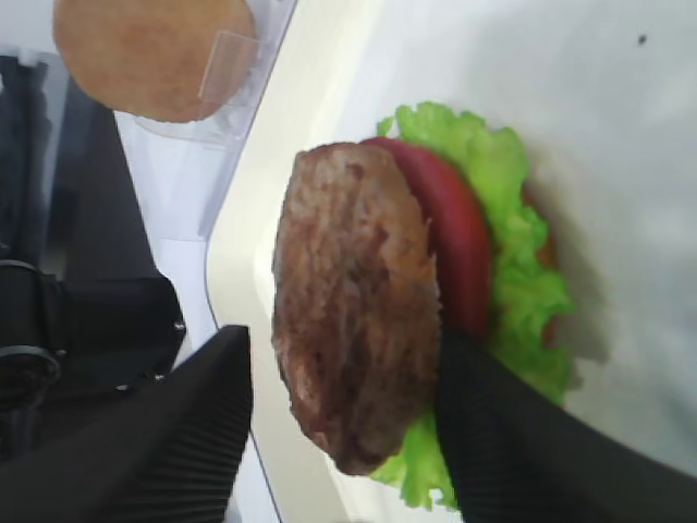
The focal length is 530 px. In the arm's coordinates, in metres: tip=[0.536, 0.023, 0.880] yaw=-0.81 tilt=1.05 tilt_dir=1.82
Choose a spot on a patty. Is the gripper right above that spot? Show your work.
Patty: at (354, 361)
Where the gripper would land: (363, 352)
Error right in the image ≈ -0.003 m
Error up in the image ≈ -0.002 m
Image right, in the arm's axes = (cos(yaw), sin(yaw)) = (cos(-0.81), sin(-0.81)) = (0.689, -0.724)
Image up, in the arm's axes = (-sin(yaw), cos(yaw)) = (0.724, 0.689)
Move = error right · image right + error up · image up = -0.003 · (0.689, -0.724) + (-0.002) · (0.724, 0.689) = (-0.004, 0.001) m
Goal = tip + move = (0.536, 0.023) + (-0.004, 0.001) = (0.532, 0.024) m
Distance to move = √((-0.004)² + 0.001²) = 0.004 m
Lined up (within 0.02 m)? 0.004 < 0.02, so yes
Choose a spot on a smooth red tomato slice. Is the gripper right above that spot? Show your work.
Smooth red tomato slice: at (457, 245)
Where the gripper would land: (363, 352)
Error right in the image ≈ 0.009 m
Error up in the image ≈ 0.025 m
Image right, in the arm's axes = (cos(yaw), sin(yaw)) = (cos(-0.81), sin(-0.81)) = (0.689, -0.724)
Image up, in the arm's axes = (-sin(yaw), cos(yaw)) = (0.724, 0.689)
Move = error right · image right + error up · image up = 0.009 · (0.689, -0.724) + 0.025 · (0.724, 0.689) = (0.024, 0.011) m
Goal = tip + move = (0.536, 0.023) + (0.024, 0.011) = (0.560, 0.034) m
Distance to move = √(0.024² + 0.011²) = 0.026 m
Lined up (within 0.02 m)? 0.026 ≥ 0.02, so no
